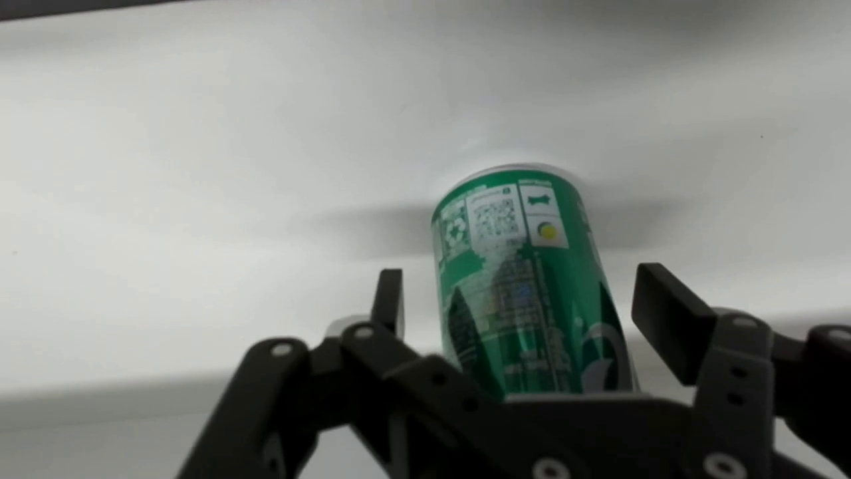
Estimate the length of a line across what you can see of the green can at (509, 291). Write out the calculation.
True size ≈ 5.4 cm
Edge pixels: (439, 308), (603, 269)
Size in the image = √((603 - 439)² + (308 - 269)²) = 169 px
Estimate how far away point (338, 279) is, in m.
0.221
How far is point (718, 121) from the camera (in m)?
0.159
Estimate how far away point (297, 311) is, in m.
0.243
